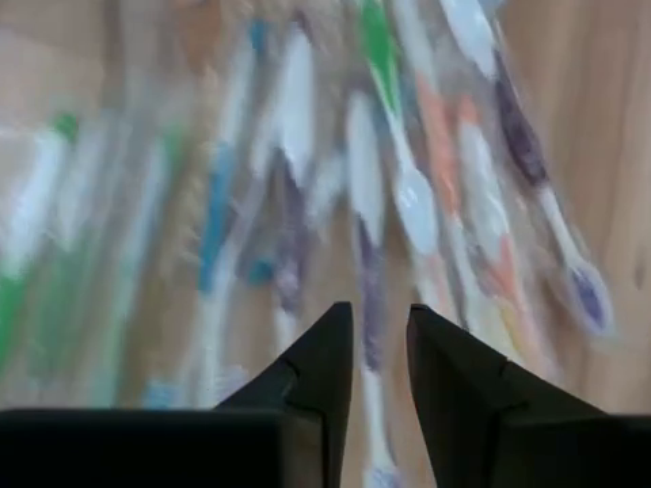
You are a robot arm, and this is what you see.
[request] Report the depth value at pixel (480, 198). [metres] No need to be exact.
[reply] Approx. 0.18 metres
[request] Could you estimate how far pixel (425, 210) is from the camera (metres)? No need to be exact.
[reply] Approx. 0.17 metres
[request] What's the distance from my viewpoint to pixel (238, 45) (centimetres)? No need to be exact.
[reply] Approx. 19 centimetres
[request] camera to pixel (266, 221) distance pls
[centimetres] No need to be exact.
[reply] Approx. 18 centimetres
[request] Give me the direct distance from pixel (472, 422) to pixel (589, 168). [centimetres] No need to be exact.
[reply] Approx. 16 centimetres
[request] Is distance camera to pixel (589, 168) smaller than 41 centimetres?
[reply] Yes
